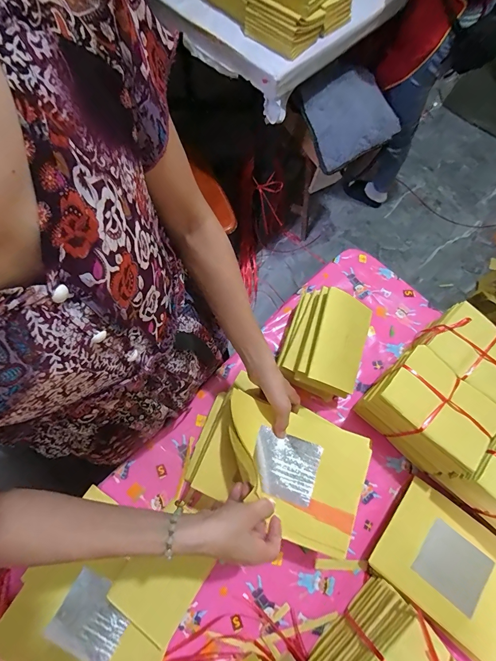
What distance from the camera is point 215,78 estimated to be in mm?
1292

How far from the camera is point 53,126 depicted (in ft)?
0.61

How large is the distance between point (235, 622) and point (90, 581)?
0.790 feet

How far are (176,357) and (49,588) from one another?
424 millimetres

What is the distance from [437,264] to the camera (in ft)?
5.06

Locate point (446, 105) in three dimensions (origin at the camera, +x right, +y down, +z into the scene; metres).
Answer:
(1.172, -1.332, 1.901)

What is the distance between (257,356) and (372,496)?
0.35 m

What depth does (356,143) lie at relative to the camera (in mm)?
1017

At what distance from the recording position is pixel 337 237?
1.62m

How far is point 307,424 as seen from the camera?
0.52 meters

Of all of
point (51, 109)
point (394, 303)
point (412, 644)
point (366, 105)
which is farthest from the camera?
point (366, 105)

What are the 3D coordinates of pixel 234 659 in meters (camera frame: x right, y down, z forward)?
(-0.020, 0.494, 0.482)

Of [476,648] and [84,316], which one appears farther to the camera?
[476,648]

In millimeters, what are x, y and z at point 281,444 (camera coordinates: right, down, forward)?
(53, 179, 503)

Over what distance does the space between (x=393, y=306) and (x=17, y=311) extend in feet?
2.17

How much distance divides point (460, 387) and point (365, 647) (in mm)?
384

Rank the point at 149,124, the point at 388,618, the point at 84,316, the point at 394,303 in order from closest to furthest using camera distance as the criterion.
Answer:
the point at 84,316
the point at 149,124
the point at 388,618
the point at 394,303

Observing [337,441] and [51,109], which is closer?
[51,109]

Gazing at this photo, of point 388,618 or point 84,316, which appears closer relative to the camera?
point 84,316

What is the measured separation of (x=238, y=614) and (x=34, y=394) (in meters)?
0.51

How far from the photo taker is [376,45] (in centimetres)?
110.9

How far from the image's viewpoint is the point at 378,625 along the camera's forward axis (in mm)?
434

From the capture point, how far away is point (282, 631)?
0.50 metres
